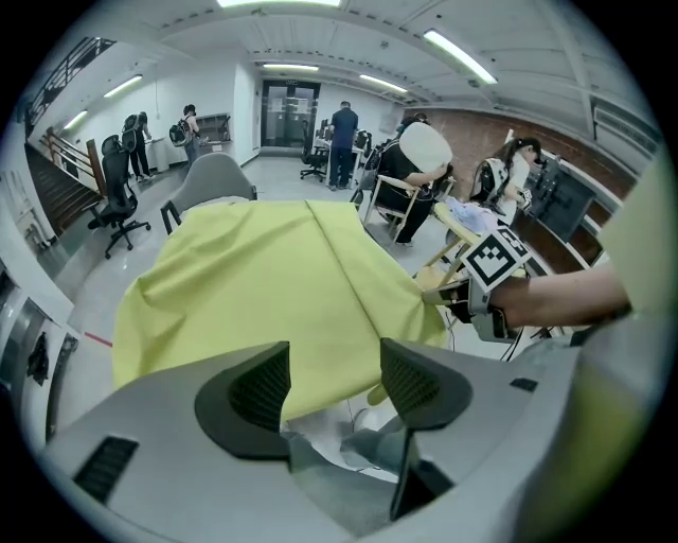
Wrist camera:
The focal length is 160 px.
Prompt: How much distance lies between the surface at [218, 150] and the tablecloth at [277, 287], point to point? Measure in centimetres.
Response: Looks like 369.3 centimetres.

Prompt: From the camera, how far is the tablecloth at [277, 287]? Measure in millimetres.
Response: Maybe 306 millimetres.

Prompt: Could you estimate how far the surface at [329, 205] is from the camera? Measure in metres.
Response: Roughly 0.610 metres from the viewpoint.

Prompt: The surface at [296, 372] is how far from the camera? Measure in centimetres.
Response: About 20.6 centimetres from the camera.

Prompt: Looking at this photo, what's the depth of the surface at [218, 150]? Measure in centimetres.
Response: Around 225.8 centimetres.

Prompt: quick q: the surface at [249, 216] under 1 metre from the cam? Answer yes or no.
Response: Yes

